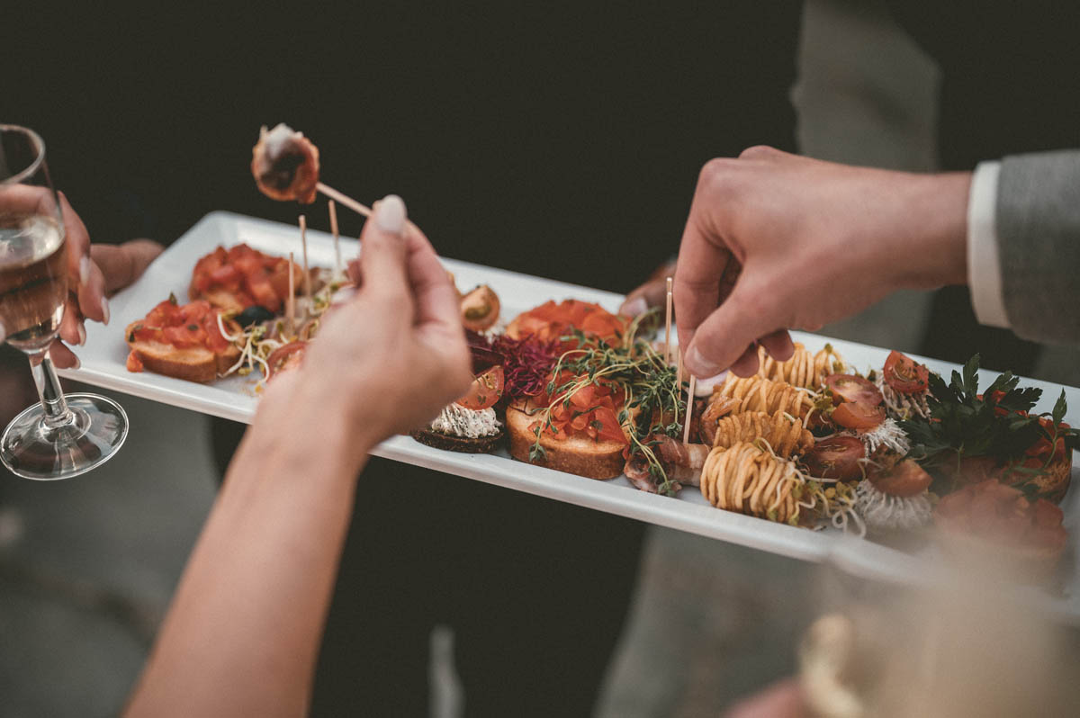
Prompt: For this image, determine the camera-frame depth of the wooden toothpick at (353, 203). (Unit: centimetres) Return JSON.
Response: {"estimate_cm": 48}

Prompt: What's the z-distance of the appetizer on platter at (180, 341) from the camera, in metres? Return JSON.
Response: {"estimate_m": 0.56}

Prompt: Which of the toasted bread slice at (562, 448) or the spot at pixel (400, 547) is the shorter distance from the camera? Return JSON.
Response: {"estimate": "spot at pixel (400, 547)"}

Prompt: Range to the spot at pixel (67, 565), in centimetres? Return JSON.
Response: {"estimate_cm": 41}

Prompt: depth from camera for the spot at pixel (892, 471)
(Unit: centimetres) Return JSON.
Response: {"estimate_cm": 49}

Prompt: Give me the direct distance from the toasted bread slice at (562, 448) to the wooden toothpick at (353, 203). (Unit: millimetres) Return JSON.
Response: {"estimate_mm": 157}

